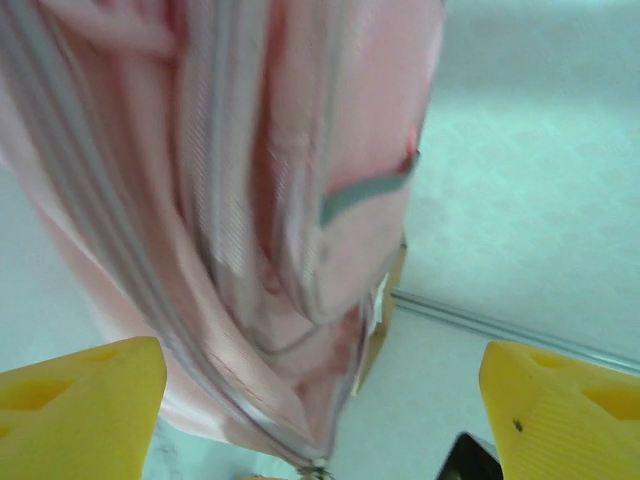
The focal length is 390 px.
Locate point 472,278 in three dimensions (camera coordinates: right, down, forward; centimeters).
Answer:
(29.7, 7.8, 75.5)

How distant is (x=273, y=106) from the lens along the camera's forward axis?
11.3 cm

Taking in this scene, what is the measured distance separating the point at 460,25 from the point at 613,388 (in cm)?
42.7

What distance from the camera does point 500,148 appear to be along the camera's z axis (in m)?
0.500

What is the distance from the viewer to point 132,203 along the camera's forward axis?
10.4 centimetres

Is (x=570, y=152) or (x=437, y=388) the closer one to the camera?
(x=570, y=152)

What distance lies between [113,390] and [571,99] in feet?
1.615

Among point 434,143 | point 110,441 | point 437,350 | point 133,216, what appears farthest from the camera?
point 437,350

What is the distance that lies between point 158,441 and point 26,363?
13.6 centimetres

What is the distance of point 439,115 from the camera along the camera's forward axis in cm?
50.1

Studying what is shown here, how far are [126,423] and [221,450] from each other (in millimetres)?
332

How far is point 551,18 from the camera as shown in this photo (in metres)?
0.364

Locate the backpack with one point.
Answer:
(250, 230)

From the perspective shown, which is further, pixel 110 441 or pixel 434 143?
pixel 434 143

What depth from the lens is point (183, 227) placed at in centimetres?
11.2

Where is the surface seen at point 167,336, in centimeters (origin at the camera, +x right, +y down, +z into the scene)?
(-4.4, 2.8, 11.2)

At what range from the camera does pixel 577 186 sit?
49.2 centimetres

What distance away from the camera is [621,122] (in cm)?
40.9
